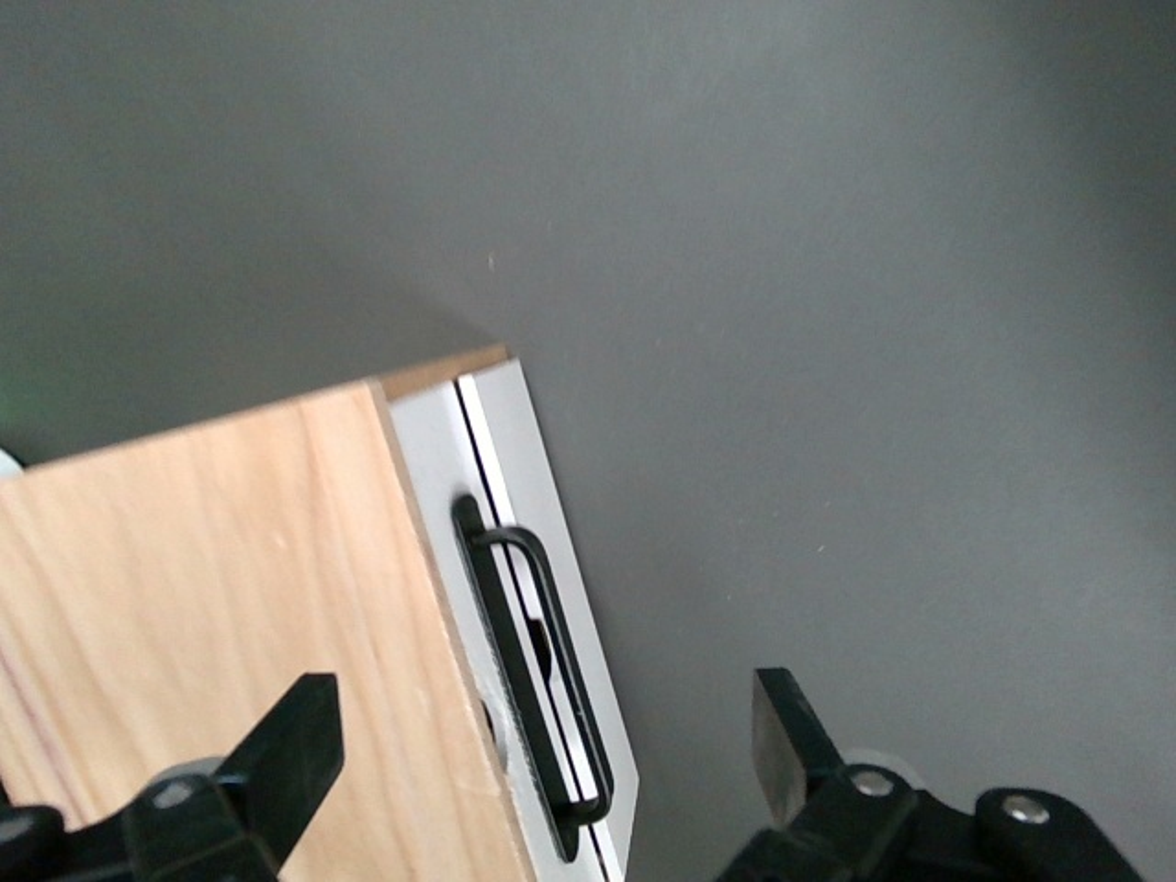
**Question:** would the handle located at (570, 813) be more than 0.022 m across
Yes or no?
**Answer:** Yes.

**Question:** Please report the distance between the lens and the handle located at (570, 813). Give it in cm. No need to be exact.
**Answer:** 37

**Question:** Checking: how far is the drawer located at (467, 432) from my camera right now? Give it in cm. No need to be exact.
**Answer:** 38

